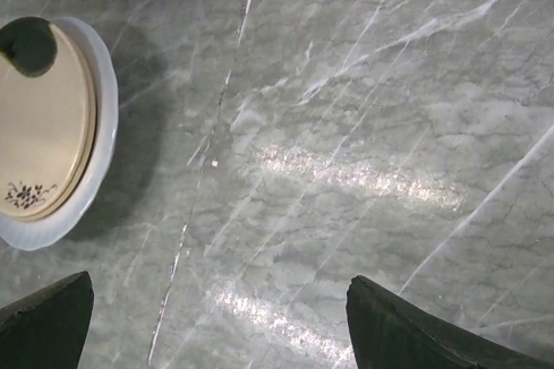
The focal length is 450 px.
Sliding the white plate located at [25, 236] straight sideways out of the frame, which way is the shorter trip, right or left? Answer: Left.
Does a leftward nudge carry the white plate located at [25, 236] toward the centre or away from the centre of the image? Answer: Away from the centre.
